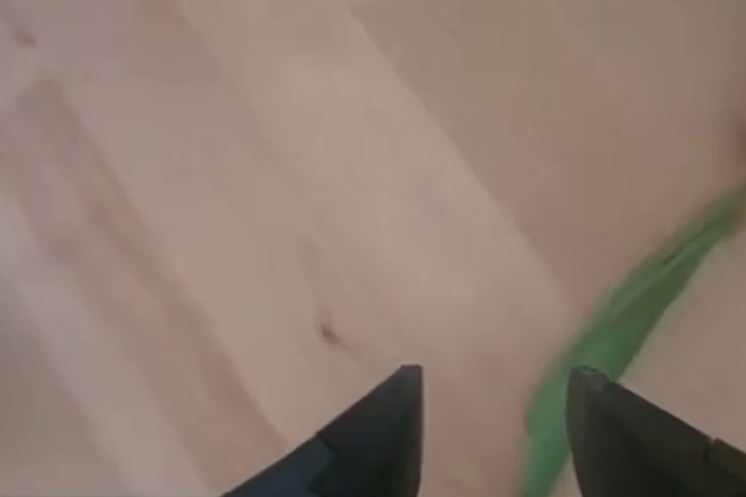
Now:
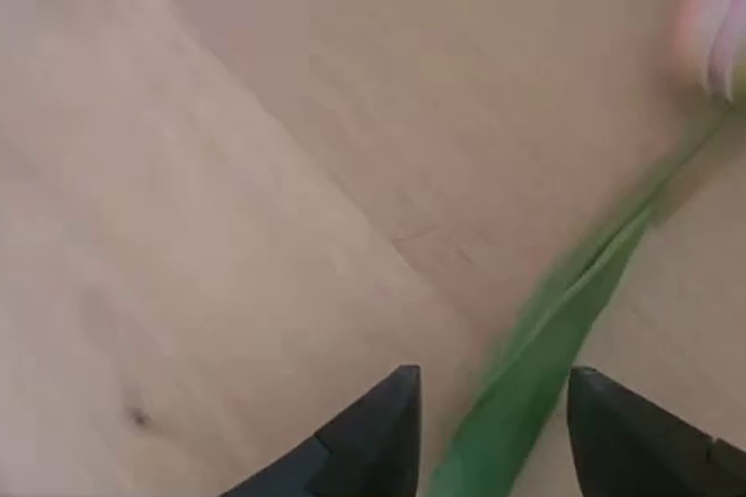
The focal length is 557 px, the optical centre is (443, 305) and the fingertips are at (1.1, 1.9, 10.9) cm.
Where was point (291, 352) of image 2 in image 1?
[440, 305]
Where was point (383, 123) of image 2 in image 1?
[522, 142]
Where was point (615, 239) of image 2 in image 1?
[681, 253]
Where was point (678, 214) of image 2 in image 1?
[744, 234]
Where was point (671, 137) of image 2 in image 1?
[745, 170]
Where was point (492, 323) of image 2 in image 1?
[589, 303]
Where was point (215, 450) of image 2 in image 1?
[377, 364]
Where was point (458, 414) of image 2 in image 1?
[550, 371]
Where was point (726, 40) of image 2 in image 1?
out of view
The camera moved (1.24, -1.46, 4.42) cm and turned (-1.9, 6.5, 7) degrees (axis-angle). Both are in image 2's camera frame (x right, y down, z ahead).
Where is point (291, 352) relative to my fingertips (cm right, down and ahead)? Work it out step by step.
Match in image 1: (440, 305)
Lens distortion: small
With the camera's turn undone = (440, 305) rotated by (1.9, -6.5, -7) degrees = (376, 291)
Parallax in x = 376 − 291 = 85 px
Pixels from centre = 376 − 443 = -67 px
Depth = (focal length × move right − pixels from centre × move ahead) ÷ parallax = (557 × 1.24 − (-67) × 4.42) ÷ 85 = (690.68 − (-296.14)) ÷ 85 = 986.82 ÷ 85 = 11.6 cm
Right of the camera = (x − centre x) × depth ÷ focal length = (291 − 443) × 11.6 ÷ 557 = -3.2 cm
Down from the camera = (y − centre y) × depth ÷ focal length = (352 − 305) × 11.6 ÷ 557 = 1.0 cm
From the fingertips = (right, down, depth) − fingertips = (-3.2, 1.0, 11.6) − (1.1, 1.9, 10.9) = (-4.3, -0.9, 0.7) cm
Is that point where the fingertips would close? maybe
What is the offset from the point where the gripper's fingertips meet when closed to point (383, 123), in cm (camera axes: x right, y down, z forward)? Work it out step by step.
Match in image 1: (522, 142)
Lens distortion: small
With the camera's turn undone = (522, 142) rotated by (1.9, -6.5, -7) degrees = (437, 118)
Parallax in x = 437 − 383 = 54 px
Pixels from centre = 437 − 443 = -6 px
Depth = (focal length × move right − pixels from centre × move ahead) ÷ parallax = (557 × 1.24 − (-6) × 4.42) ÷ 54 = (690.68 − (-26.52)) ÷ 54 = 717.2 ÷ 54 = 13.3 cm
Right of the camera = (x − centre x) × depth ÷ focal length = (383 − 443) × 13.3 ÷ 557 = -1.4 cm
Down from the camera = (y − centre y) × depth ÷ focal length = (123 − 305) × 13.3 ÷ 557 = -4.3 cm
From the fingertips = (right, down, depth) − fingertips = (-1.4, -4.3, 13.3) − (1.1, 1.9, 10.9) = (-2.5, -6.2, 2.4) cm
Is that point where the fingertips would close? no
